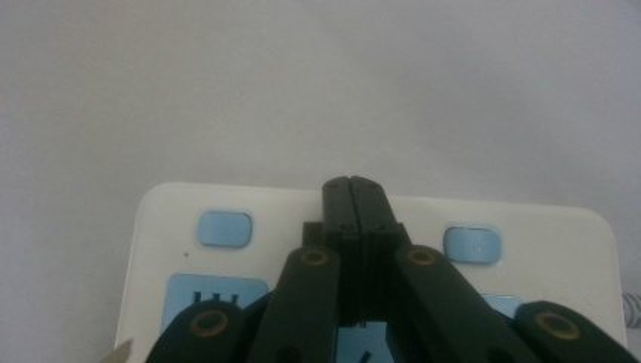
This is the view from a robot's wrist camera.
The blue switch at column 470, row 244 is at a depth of 4.3 in.
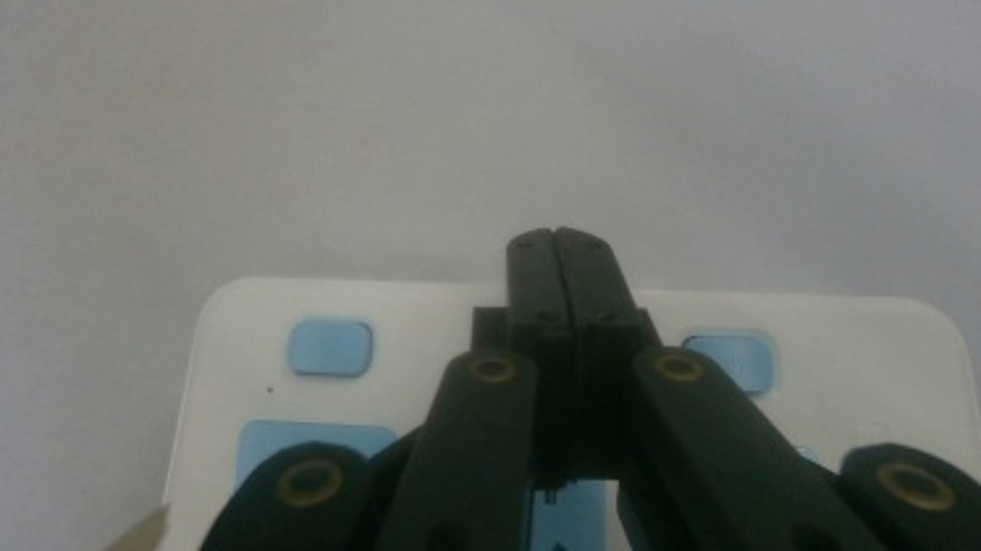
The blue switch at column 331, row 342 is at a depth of 4.8 in.
